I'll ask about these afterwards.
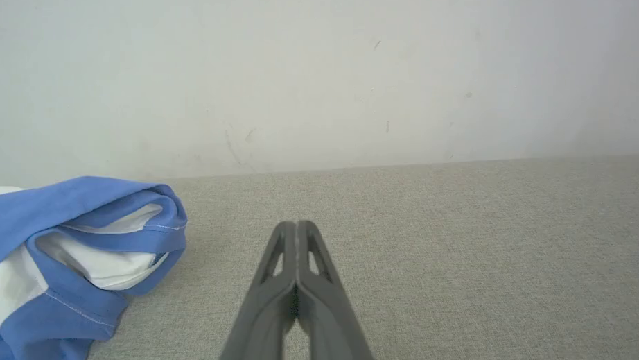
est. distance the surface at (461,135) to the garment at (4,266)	24 in
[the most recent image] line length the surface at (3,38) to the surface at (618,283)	30 in
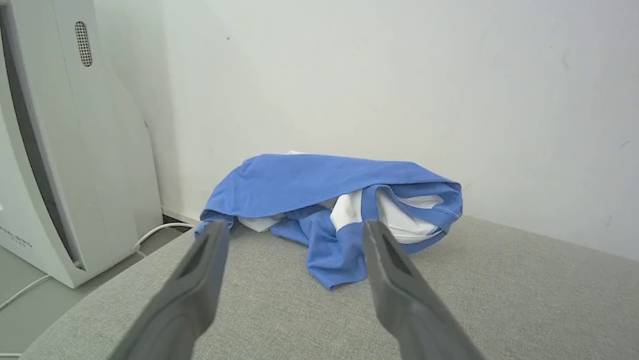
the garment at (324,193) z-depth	15 in
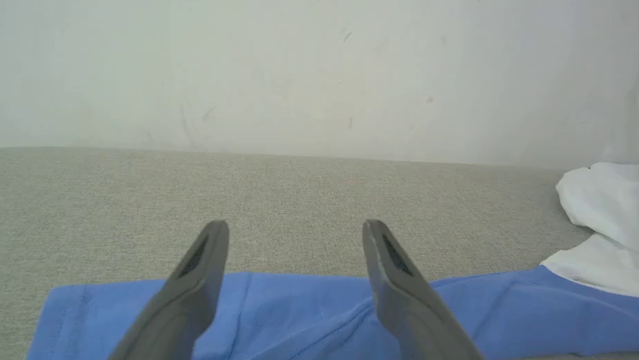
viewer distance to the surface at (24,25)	17 in
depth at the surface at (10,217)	10 in
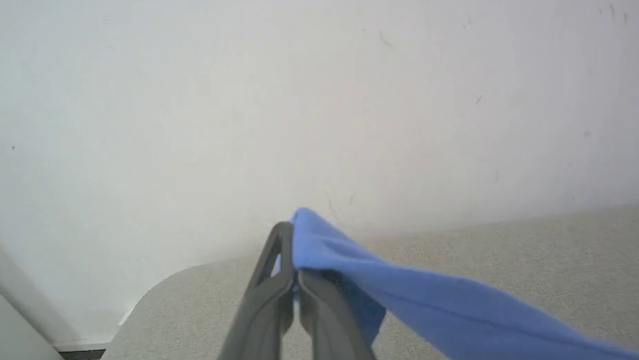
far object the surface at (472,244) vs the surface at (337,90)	the surface at (337,90)
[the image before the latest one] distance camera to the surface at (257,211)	11 in
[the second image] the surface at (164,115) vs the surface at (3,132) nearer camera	the surface at (3,132)
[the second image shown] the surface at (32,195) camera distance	27 in
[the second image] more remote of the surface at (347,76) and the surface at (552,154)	the surface at (347,76)
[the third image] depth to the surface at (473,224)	12 in
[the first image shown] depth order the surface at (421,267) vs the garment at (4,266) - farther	the surface at (421,267)
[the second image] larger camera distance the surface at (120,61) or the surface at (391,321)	the surface at (120,61)
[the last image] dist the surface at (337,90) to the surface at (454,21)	7 in
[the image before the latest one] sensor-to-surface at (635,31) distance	21 in
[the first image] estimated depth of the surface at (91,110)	21 in
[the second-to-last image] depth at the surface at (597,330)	8 in
